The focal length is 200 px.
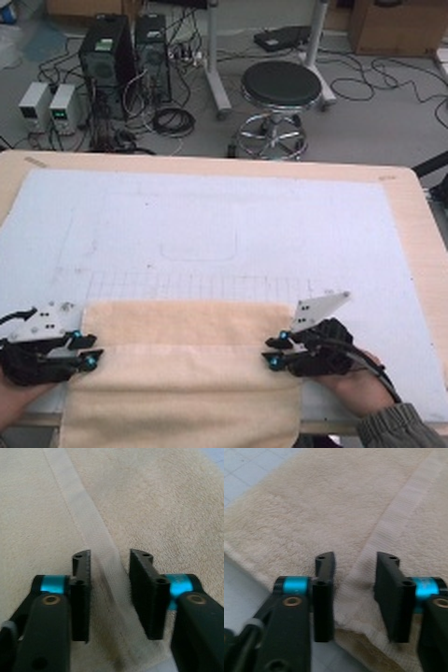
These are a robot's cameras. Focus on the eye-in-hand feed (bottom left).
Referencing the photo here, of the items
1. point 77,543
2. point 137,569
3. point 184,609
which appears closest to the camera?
point 184,609

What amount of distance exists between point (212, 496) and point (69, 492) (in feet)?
0.314

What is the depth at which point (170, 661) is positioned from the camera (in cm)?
8.6

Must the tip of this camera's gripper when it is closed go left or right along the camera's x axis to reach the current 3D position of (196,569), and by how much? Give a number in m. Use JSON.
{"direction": "right", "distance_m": 0.043}

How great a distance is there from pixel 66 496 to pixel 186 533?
0.269 feet

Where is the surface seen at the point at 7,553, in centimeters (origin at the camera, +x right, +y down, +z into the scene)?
(-6.0, -0.4, 11.0)

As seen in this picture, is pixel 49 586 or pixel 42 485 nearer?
pixel 49 586

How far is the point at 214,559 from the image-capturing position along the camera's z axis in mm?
101

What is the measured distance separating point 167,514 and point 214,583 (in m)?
0.054

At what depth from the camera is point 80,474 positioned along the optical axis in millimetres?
154

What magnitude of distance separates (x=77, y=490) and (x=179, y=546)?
0.081 meters

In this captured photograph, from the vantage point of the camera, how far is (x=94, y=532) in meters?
0.117

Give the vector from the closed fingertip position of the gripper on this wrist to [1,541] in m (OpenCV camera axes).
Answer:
(-0.063, -0.018, 0.003)

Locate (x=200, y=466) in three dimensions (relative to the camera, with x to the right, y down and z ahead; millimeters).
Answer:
(62, -66, 151)

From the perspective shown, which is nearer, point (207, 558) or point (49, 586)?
point (49, 586)

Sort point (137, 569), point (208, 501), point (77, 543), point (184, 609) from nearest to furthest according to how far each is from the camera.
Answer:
point (184, 609) < point (137, 569) < point (77, 543) < point (208, 501)

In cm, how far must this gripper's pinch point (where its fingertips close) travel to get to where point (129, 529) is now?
2.7

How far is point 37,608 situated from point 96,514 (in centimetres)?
7.8

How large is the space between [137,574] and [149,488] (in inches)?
3.15

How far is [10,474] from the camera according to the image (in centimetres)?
15.6

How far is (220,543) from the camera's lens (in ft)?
0.368

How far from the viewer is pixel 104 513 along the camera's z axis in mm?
126

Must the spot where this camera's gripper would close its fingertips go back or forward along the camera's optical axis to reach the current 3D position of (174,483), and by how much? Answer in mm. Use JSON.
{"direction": "forward", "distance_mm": 34}

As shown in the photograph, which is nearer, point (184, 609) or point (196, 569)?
point (184, 609)

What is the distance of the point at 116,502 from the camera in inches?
5.12

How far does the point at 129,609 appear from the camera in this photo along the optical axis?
3.69 inches

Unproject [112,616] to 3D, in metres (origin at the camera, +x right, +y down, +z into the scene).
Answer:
(0.000, 0.025, 0.092)
